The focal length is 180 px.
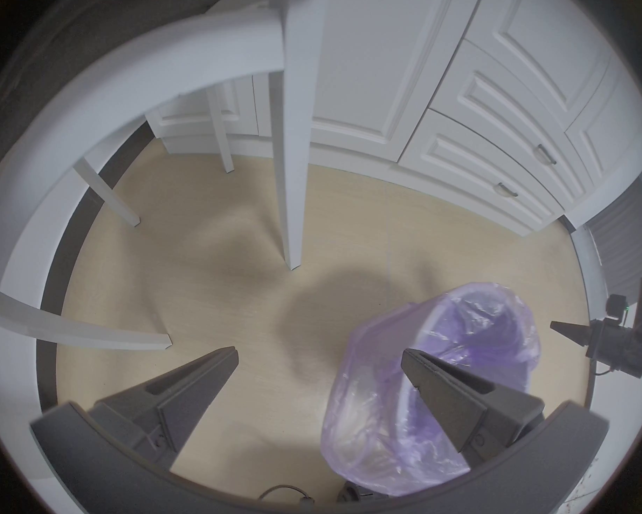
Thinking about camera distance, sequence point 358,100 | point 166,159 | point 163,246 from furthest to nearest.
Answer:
point 166,159
point 163,246
point 358,100

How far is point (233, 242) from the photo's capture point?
40.5cm

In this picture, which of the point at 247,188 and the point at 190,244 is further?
the point at 247,188

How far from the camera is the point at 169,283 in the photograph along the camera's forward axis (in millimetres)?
342

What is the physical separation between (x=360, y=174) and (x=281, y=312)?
0.47 metres

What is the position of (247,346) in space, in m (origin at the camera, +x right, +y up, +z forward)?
(-0.145, -0.177, 0.320)

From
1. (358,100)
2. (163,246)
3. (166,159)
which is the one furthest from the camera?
(166,159)

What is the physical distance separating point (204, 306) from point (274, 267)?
0.578 feet

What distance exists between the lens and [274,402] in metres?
0.28

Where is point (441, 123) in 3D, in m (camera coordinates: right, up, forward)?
(0.288, 0.322, 0.326)

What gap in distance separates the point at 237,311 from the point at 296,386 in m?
0.19

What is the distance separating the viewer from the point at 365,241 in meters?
0.45

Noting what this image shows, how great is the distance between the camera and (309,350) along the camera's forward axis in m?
0.33

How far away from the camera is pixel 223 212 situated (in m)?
0.43

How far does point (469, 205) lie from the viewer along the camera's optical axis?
21.55 inches

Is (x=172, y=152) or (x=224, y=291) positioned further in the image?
(x=172, y=152)

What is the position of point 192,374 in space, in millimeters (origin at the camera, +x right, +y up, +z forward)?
(-53, -48, 56)

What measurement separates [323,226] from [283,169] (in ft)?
0.99

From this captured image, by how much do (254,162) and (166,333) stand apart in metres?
0.53

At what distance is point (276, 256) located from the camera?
1.327 feet

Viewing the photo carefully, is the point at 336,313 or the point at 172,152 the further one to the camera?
the point at 172,152

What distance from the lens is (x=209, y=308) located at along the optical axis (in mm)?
338

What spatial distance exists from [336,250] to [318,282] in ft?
0.29
